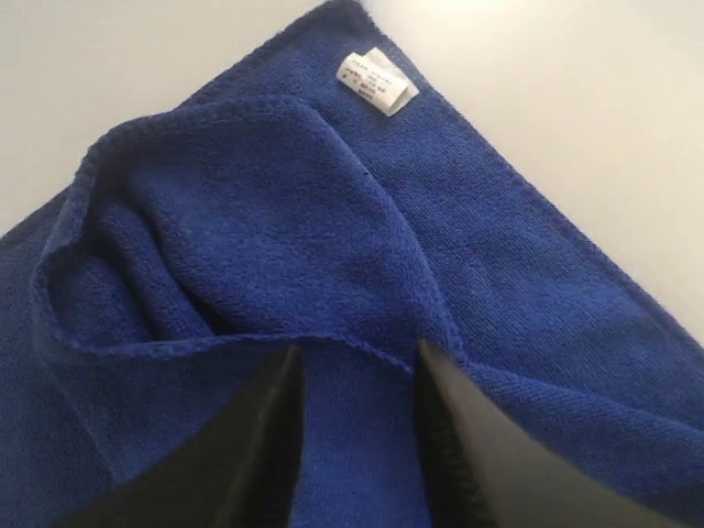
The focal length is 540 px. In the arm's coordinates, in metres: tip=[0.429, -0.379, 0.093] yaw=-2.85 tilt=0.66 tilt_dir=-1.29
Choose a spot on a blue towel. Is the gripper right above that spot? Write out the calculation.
Blue towel: pixel (262, 215)
Spot straight below the gripper: (353, 390)
Error right in the picture: about -0.031 m
Error up in the picture: about 0.056 m
Picture right, in the arm's axes = (cos(yaw), sin(yaw)) = (cos(-2.85), sin(-2.85)) = (-0.958, -0.287)
Picture up, in the arm's axes = (-sin(yaw), cos(yaw)) = (0.287, -0.958)
Move = error right * picture right + error up * picture up = -0.031 * (-0.958, -0.287) + 0.056 * (0.287, -0.958) = (0.046, -0.045) m
New position = tip + move = (0.429, -0.379) + (0.046, -0.045) = (0.475, -0.424) m
Distance to move = sqrt(0.046^2 + (-0.045)^2) = 0.064 m
Lined up (within 0.02 m)? 0.064 >= 0.02, so no
